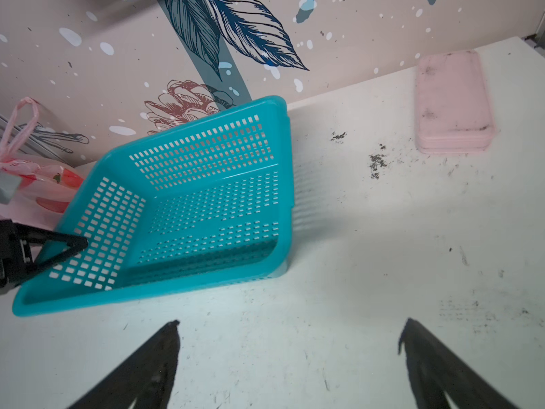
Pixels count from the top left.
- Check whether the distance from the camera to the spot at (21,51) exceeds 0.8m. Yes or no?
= no
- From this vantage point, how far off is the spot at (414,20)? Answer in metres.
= 0.387
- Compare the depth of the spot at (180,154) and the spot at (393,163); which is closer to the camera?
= spot at (393,163)
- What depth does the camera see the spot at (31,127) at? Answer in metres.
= 0.577
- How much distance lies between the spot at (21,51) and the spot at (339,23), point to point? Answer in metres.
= 0.641
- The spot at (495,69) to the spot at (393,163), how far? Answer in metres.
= 0.241
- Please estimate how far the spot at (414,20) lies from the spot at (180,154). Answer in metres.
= 0.476
